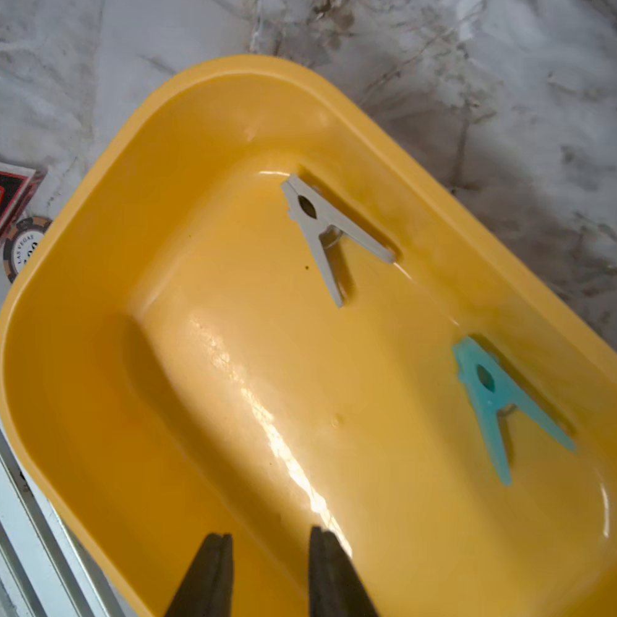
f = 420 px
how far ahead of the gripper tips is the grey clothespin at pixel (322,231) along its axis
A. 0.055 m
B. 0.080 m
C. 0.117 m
C.
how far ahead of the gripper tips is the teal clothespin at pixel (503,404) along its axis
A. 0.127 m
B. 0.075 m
B.
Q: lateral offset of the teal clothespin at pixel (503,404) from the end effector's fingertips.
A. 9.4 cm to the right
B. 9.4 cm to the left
A.
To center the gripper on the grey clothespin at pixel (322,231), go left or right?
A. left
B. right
B.
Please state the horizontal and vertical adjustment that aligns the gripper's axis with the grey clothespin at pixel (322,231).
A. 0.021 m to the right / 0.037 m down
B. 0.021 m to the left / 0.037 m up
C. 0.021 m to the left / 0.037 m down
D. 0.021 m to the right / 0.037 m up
D.
